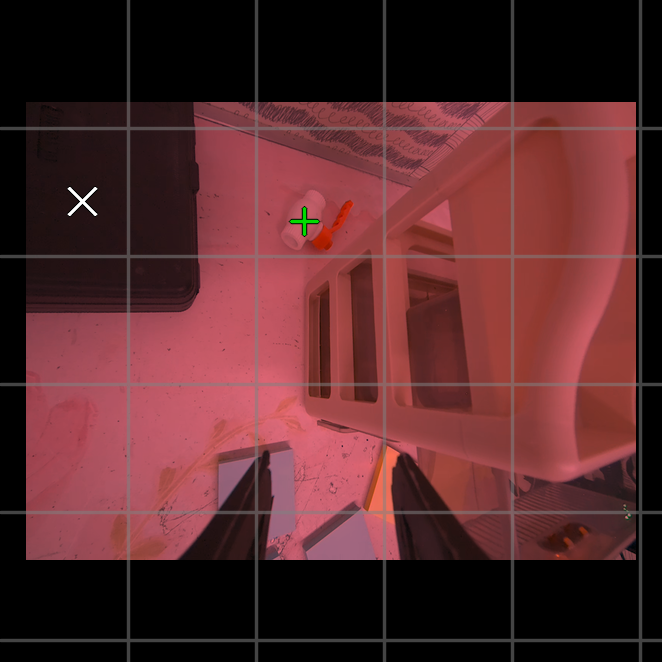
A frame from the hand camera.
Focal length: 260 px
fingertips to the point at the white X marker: 0.189 m left / 0.078 m up / 0.150 m forward
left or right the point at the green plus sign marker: left
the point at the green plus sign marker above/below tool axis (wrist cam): 0.051 m up
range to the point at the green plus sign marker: 0.322 m
